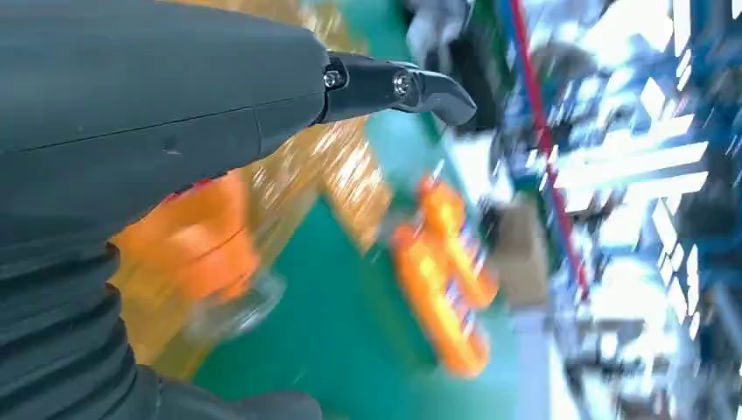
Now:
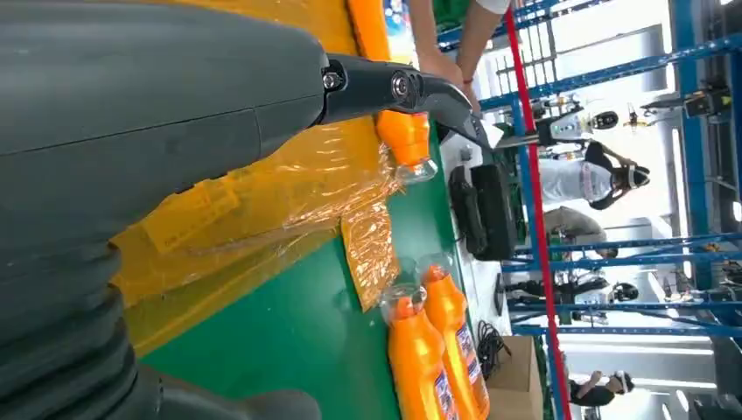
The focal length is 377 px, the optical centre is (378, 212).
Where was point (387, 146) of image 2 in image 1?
hidden
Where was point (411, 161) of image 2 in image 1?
hidden
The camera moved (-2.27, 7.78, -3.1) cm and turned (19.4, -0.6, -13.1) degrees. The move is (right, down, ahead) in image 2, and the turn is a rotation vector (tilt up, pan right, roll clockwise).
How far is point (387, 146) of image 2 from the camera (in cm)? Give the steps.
Same point in image 1: hidden, so can't triangulate
Depth by eye ≈ 55.0 cm
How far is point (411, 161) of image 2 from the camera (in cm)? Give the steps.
Same point in image 1: hidden, so can't triangulate
Depth by eye ≈ 53.0 cm
